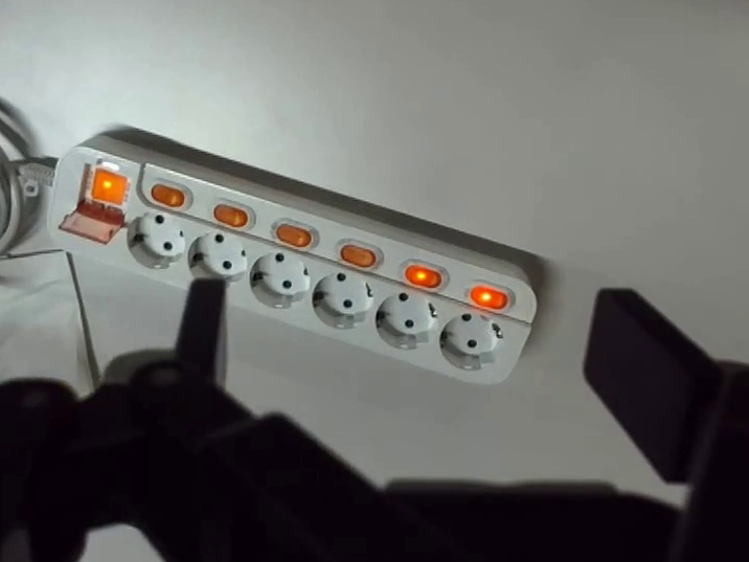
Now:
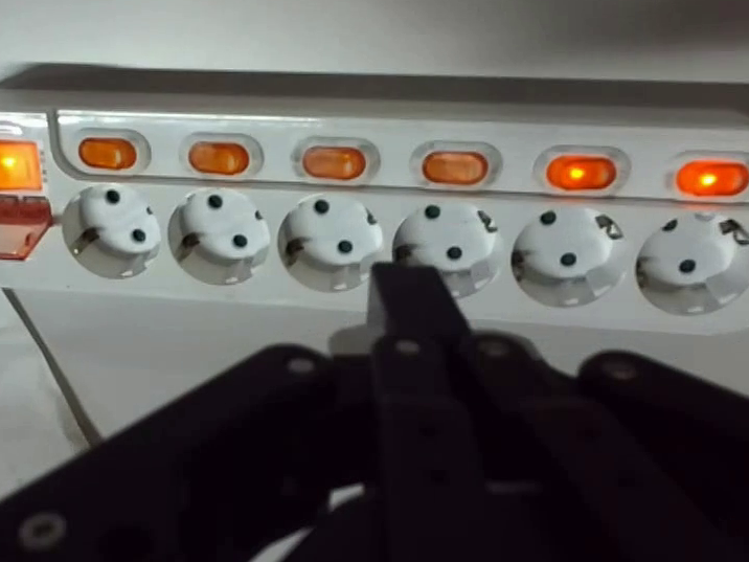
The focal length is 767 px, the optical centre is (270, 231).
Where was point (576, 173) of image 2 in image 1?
[420, 276]
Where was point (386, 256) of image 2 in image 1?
[309, 295]
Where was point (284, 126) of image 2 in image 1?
[272, 207]
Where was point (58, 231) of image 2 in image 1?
[125, 232]
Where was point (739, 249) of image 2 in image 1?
[497, 340]
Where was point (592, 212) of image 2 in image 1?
[426, 300]
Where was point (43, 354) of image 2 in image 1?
[78, 302]
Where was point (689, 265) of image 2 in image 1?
[473, 343]
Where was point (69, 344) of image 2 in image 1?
[97, 301]
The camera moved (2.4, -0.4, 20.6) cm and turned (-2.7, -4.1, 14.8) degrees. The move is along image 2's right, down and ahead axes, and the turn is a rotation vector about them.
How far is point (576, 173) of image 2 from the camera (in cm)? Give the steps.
Match in image 1: (420, 276)
Lens distortion: small
Corrected for the turn = (420, 276) rotated by (2.7, 4.1, -14.8) degrees = (479, 193)
Parallax in x = 479 − 576 = -97 px
Pixels from centre = 479 − 270 = 209 px
Depth = (focal length × move right − pixels from centre × move ahead) / parallax = (767 × 2.4 − 209 × 20.6) / (-97) = (1840.8 − 4305.4) / (-97) = -2464.6 / (-97) = 25.4 cm
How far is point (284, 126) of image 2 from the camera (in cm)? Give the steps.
Match in image 1: (272, 207)
Lens distortion: small
Corrected for the turn = (272, 207) rotated by (2.7, 4.1, -14.8) degrees = (316, 164)
Parallax in y = 164 − 126 = 38 px
Pixels from centre = 164 − 231 = -67 px
Depth = (focal length × move down − pixels from centre × move ahead) / parallax = (767 × (-0.4) − (-67) × 20.6) / 38 = (-306.8 − (-1380.2)) / 38 = 1073.4 / 38 = 28.2 cm
